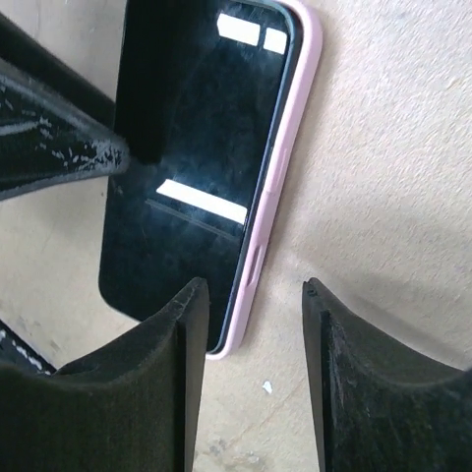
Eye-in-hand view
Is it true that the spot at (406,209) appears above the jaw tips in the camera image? yes
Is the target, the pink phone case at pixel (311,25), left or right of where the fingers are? right
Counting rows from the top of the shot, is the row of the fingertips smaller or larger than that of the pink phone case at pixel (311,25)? larger
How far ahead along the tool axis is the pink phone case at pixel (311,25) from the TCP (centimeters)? 6.6
